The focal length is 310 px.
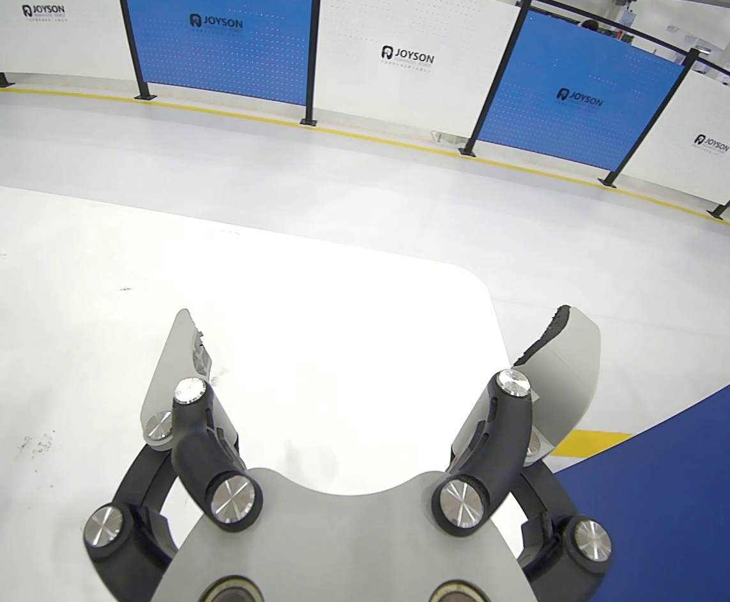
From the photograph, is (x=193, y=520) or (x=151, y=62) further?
(x=151, y=62)

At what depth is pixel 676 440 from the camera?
1.490 ft

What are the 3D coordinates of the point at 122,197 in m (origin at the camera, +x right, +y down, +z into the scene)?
(-1.198, -0.503, 1.471)

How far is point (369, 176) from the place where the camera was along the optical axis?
2014mm

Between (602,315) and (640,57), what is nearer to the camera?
(602,315)

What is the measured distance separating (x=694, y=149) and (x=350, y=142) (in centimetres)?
302.7

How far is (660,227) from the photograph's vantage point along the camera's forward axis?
233.2 centimetres

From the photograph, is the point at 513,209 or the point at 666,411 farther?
the point at 513,209

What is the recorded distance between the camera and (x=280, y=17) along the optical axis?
194.5 cm

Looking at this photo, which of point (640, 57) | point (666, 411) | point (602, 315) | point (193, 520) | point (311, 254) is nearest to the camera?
point (193, 520)

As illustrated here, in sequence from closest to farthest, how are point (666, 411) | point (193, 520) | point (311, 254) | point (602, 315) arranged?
point (193, 520) → point (311, 254) → point (666, 411) → point (602, 315)

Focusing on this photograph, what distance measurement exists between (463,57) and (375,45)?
24.91 inches

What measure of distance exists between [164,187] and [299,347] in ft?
5.659

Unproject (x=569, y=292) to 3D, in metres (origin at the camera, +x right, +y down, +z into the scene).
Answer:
(1.042, -0.034, 1.532)

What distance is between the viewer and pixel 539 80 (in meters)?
2.146

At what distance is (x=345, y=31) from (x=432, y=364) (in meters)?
2.553

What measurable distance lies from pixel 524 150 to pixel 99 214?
3007mm

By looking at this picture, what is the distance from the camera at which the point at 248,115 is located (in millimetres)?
2400

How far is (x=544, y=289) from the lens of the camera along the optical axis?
1.513m

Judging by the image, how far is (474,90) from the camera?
222.6cm

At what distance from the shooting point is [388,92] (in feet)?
7.403

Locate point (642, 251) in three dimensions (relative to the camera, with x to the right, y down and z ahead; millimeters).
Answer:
(1916, -335, 1997)

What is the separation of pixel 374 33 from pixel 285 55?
0.652m
